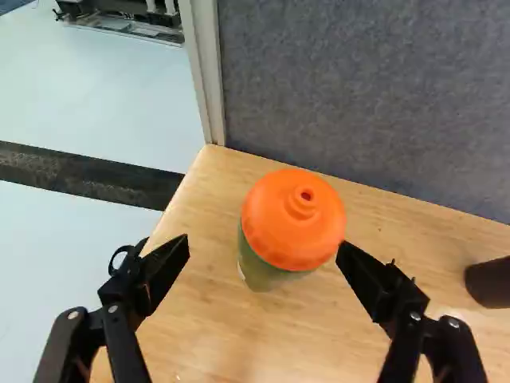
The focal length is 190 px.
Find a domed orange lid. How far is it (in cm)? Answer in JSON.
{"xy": [293, 218], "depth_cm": 11.2}
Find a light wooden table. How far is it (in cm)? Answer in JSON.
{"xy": [216, 319], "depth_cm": 26.0}
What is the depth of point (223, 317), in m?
0.26
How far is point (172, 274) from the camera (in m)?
0.15
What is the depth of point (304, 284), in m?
0.29
